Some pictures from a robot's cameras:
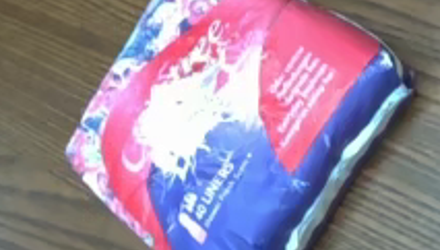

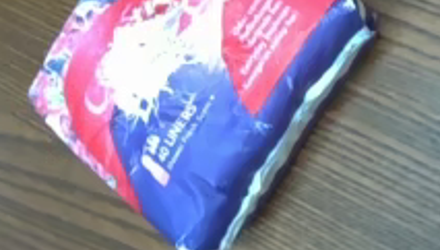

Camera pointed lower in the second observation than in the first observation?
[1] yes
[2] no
[1] yes

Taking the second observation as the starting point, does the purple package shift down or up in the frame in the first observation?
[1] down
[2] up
[1] down

